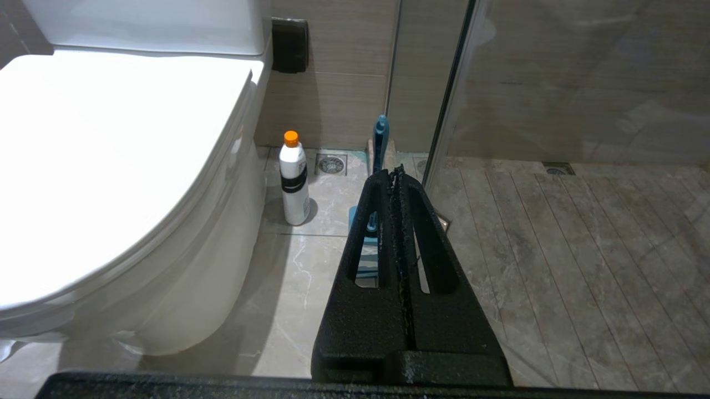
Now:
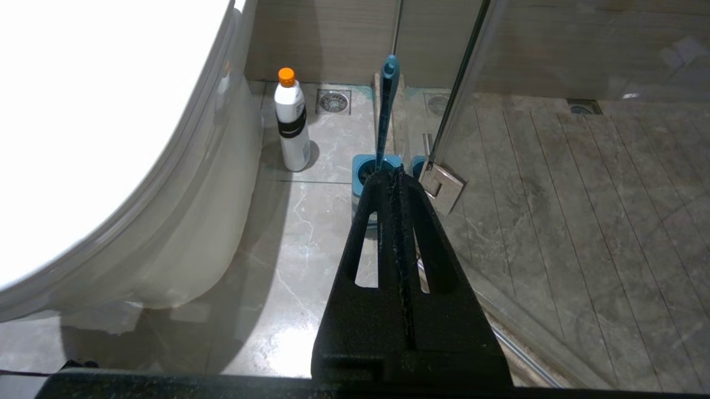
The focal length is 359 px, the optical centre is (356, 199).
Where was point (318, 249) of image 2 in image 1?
[316, 296]
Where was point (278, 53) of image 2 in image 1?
[282, 122]
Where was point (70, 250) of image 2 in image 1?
[100, 272]
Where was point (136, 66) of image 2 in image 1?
[167, 124]
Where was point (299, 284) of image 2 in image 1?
[297, 332]
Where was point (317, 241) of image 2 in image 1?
[315, 289]
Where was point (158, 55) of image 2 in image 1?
[186, 116]
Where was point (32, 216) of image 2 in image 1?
[70, 243]
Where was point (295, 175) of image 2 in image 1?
[295, 229]
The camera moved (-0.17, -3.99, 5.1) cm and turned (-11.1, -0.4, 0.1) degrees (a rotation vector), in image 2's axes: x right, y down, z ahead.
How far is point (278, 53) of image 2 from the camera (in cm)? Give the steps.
In image 1: (282, 122)
Lens distortion: small
Corrected for the turn = (282, 122) rotated by (11.1, 0.4, -0.1) degrees = (280, 45)
Disparity in y = 45 - 53 = -8 px, too small to triangulate
Depth by eye ≈ 88.5 cm
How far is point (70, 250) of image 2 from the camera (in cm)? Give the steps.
In image 1: (100, 272)
Lens distortion: small
Corrected for the turn = (100, 272) rotated by (11.1, 0.4, -0.1) degrees = (109, 202)
Disparity in y = 202 - 250 = -48 px
Pixels from centre = 202 - 199 = 3 px
Depth = (focal length × move down - pixels from centre × move ahead) / disparity = (359 × (-3.99) - 3 × 5.1) / (-48) = (-1432.41 - 15.3) / (-48) = -1447.71 / (-48) = 30.2 cm
